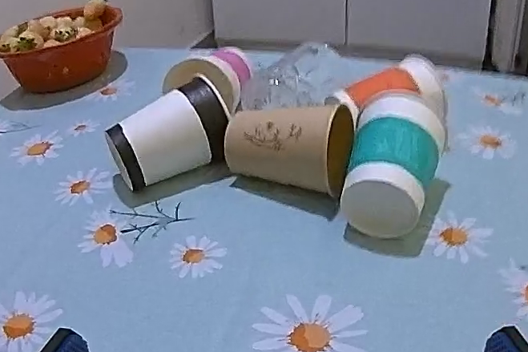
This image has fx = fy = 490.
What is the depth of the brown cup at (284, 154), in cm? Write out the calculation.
True size ≈ 5.9 cm
Opposite edges: (277, 184), (297, 107)
Size in pixels = √((297 - 277)² + (184 - 107)²) = 80 px
Depth = focal length · true size / size in pixels = 490 · 5.9 / 80 = 36.1 cm
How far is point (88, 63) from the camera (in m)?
0.568
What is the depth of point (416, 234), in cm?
34.0
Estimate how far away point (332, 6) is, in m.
1.649
